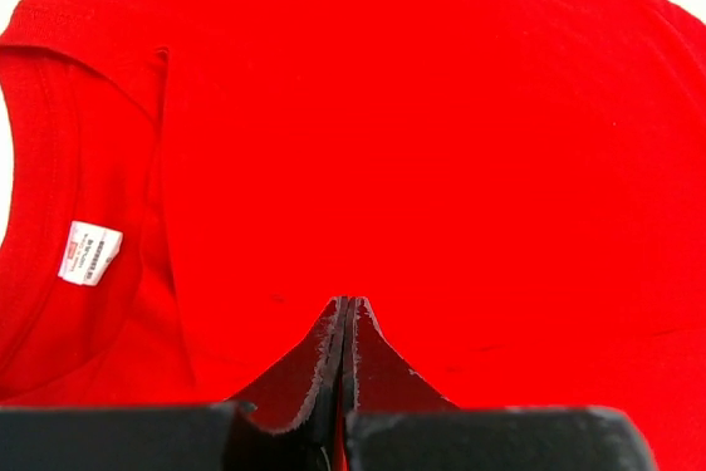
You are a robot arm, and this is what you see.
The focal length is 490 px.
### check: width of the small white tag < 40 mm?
Yes.

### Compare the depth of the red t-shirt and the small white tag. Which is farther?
The red t-shirt.

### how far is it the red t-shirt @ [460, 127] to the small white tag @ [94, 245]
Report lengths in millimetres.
210 mm.

